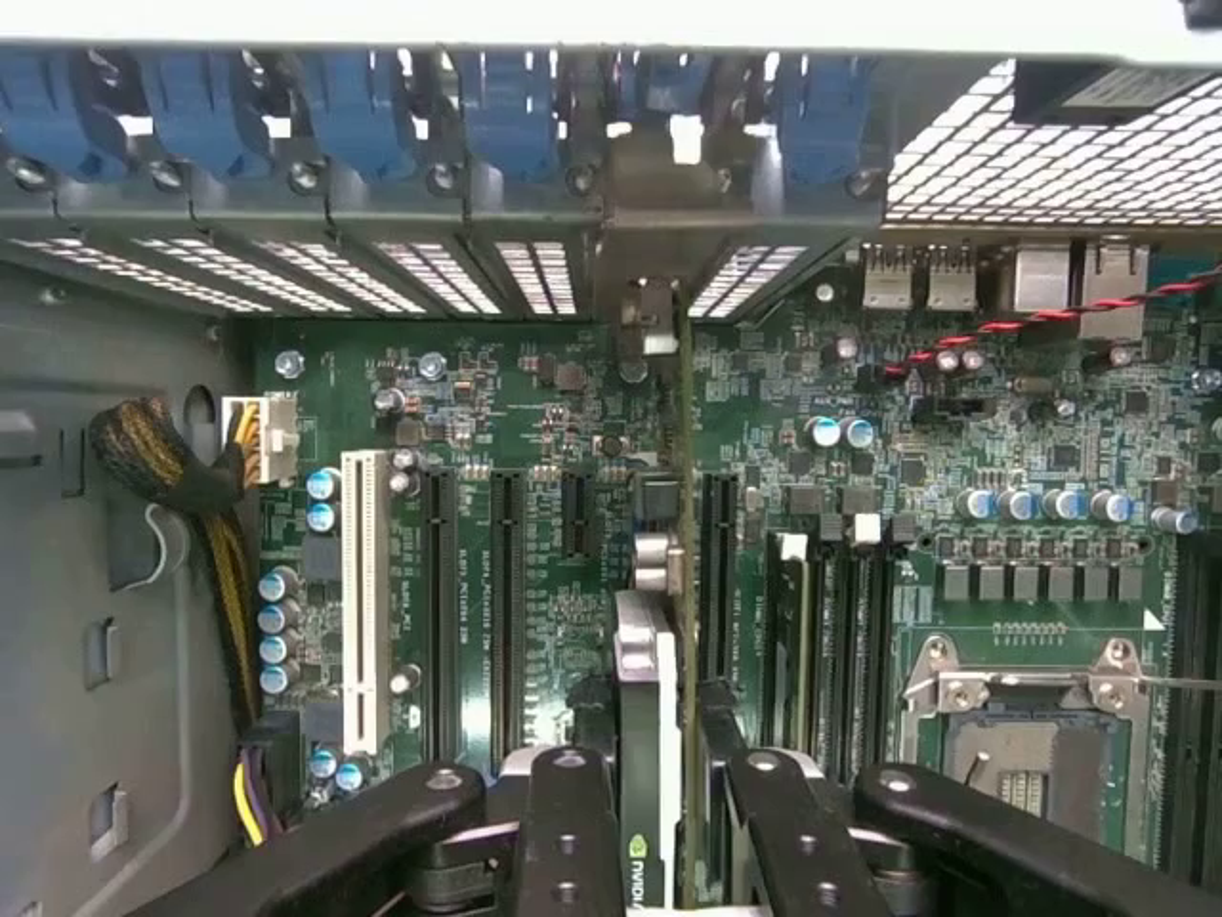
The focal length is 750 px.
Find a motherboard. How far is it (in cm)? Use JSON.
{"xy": [936, 545], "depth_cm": 22.3}
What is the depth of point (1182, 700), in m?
0.221
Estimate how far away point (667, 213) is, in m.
0.114
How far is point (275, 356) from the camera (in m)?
0.217
